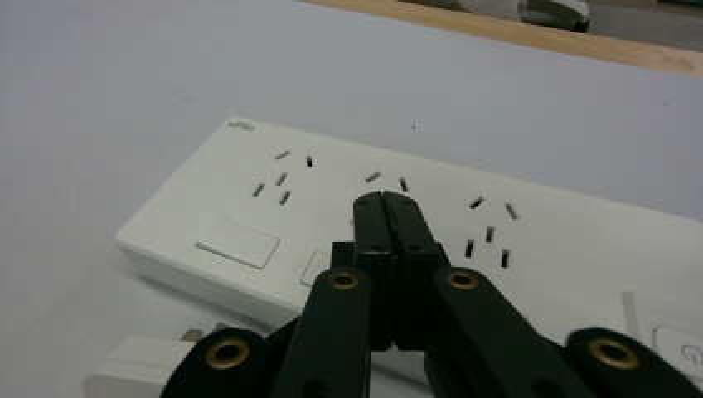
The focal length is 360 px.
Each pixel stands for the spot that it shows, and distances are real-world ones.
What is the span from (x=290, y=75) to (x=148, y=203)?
0.149 m

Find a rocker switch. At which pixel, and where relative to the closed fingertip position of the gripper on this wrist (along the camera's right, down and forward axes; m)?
(236, 242), offset (-0.051, 0.010, 0.021)

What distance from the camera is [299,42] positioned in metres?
0.296

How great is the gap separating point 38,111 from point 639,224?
0.338m

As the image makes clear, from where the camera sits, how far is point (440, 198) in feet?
0.483

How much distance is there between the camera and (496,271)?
0.124 m

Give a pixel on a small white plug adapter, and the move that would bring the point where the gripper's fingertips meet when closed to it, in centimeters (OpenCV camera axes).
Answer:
(145,365), offset (-6.3, 3.7, -1.8)

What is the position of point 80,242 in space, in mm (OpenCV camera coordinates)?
(-124, 20, 164)

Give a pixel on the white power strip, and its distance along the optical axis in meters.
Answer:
(463, 249), 0.130 meters

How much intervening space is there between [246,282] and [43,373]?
0.079 meters

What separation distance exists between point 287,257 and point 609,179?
0.550 ft

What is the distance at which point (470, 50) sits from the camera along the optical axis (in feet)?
0.916

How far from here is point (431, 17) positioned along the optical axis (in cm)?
36.5

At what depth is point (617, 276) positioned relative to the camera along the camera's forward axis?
0.122 m

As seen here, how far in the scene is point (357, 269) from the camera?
74 mm

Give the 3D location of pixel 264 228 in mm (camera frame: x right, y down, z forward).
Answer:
(-33, 11, 138)

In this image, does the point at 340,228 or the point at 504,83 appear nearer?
the point at 340,228

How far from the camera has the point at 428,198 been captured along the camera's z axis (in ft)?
0.483

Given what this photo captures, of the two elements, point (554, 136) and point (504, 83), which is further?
point (504, 83)

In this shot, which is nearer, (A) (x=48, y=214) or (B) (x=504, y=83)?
(A) (x=48, y=214)
